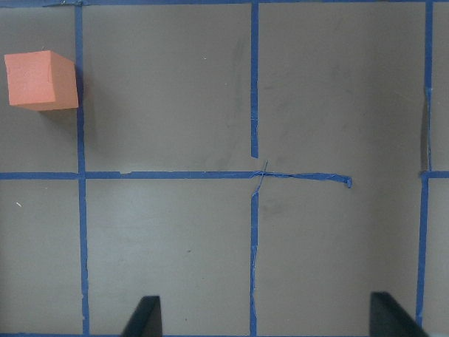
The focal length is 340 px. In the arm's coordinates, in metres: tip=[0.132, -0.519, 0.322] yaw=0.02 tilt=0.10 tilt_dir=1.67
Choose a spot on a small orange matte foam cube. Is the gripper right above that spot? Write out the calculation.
Small orange matte foam cube: pixel (40, 80)
Where the gripper would land: (250, 218)
Gap right in the picture ≈ -0.255 m
Gap up in the picture ≈ 0.181 m
Picture right, in the arm's axes = (cos(yaw), sin(yaw)) = (cos(0.02), sin(0.02)) = (1.000, 0.020)
Picture up, in the arm's axes = (-sin(yaw), cos(yaw)) = (-0.020, 1.000)
Move = gap right × picture right + gap up × picture up = -0.255 × (1.000, 0.020) + 0.181 × (-0.020, 1.000) = (-0.259, 0.176) m
Target = tip + move = (0.132, -0.519) + (-0.259, 0.176) = (-0.127, -0.343) m
Distance to move = √((-0.259)² + 0.176²) = 0.313 m
Lined up (within 0.02 m)? 0.313 ≥ 0.02, so no
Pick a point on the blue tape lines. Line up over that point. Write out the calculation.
Blue tape lines: pixel (255, 89)
Where the gripper would land: (250, 218)
Gap right in the picture ≈ 0.010 m
Gap up in the picture ≈ 0.180 m
Picture right, in the arm's axes = (cos(yaw), sin(yaw)) = (cos(0.02), sin(0.02)) = (1.000, 0.020)
Picture up, in the arm's axes = (-sin(yaw), cos(yaw)) = (-0.020, 1.000)
Move = gap right × picture right + gap up × picture up = 0.010 × (1.000, 0.020) + 0.180 × (-0.020, 1.000) = (0.006, 0.180) m
Target = tip + move = (0.132, -0.519) + (0.006, 0.180) = (0.138, -0.339) m
Distance to move = √(0.006² + 0.180²) = 0.180 m
Lined up before the move (within 0.02 m)? 0.180 ≥ 0.02, so no
